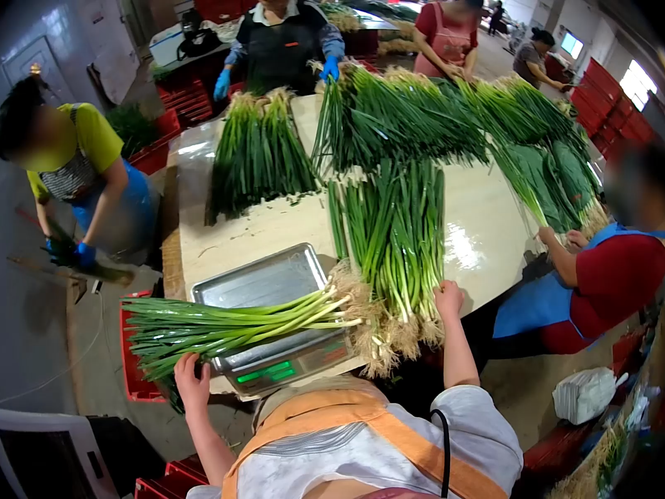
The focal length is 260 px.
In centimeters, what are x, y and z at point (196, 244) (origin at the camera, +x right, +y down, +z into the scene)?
(-46.1, -1.6, 78.3)

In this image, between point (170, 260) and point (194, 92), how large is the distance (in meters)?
2.173

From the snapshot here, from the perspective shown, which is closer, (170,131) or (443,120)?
(443,120)

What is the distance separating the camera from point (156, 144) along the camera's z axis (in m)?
1.746

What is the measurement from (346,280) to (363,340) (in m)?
0.200

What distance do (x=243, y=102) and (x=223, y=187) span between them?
56.6 centimetres

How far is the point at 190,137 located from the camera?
104.1 cm

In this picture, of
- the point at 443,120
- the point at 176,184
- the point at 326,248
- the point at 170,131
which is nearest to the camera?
the point at 326,248

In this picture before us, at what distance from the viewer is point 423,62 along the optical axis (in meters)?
1.311

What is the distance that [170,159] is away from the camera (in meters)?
0.972

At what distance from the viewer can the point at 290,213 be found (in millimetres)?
853

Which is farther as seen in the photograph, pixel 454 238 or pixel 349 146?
pixel 349 146

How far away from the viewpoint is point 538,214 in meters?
0.913

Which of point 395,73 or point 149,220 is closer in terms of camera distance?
point 149,220

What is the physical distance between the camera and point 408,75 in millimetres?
1148

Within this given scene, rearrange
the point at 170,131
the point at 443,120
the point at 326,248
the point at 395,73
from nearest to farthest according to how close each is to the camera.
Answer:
the point at 326,248, the point at 443,120, the point at 395,73, the point at 170,131

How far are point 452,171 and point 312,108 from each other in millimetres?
715

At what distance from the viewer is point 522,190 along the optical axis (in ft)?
3.152

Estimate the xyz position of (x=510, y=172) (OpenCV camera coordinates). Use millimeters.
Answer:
(887, -375, 1002)

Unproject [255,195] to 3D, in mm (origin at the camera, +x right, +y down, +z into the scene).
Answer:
(-263, -186, 842)

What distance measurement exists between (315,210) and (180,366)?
629 millimetres

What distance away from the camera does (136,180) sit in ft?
2.378

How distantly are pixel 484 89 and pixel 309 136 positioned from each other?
128.4 cm
